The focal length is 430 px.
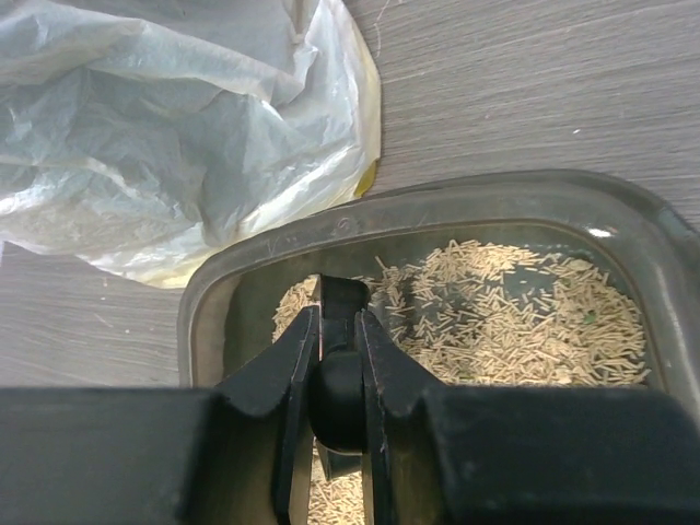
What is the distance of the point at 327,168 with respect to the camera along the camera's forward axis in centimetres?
28.1

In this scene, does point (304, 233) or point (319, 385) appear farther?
point (304, 233)

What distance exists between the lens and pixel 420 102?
0.297 meters

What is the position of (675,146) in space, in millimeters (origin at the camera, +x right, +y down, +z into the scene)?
(171, -63, 220)

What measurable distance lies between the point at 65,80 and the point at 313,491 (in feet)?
0.872

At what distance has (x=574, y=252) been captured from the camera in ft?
0.770

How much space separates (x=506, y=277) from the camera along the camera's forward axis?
24.8cm

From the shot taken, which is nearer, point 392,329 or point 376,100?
point 392,329

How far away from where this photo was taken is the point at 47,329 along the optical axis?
486 mm

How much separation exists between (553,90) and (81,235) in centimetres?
30.7

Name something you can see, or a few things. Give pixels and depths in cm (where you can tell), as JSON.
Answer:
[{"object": "scoop handle", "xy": [340, 395], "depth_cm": 9.8}, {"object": "clear liner", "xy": [165, 121]}]

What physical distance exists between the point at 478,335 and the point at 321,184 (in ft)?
0.456

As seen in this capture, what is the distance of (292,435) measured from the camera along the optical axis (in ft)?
0.231

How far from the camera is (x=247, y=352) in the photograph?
0.940ft

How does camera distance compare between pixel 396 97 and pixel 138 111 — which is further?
pixel 396 97

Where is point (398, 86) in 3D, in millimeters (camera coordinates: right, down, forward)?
(39, -130, 307)

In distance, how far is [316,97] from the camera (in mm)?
262

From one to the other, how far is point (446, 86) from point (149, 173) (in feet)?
0.647
